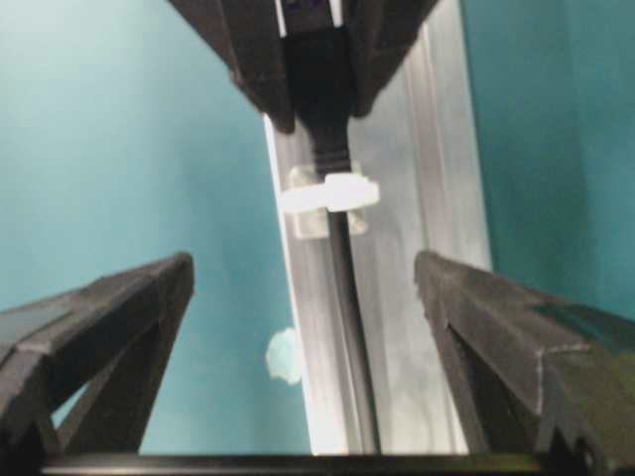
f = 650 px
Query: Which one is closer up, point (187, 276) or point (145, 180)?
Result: Point (187, 276).
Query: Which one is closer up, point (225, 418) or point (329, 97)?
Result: Point (329, 97).
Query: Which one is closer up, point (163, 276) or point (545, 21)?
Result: Point (163, 276).
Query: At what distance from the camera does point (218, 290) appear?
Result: 21.3 cm.
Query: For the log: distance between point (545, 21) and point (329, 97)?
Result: 9.6 cm.
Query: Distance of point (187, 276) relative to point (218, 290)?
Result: 6.4 cm.
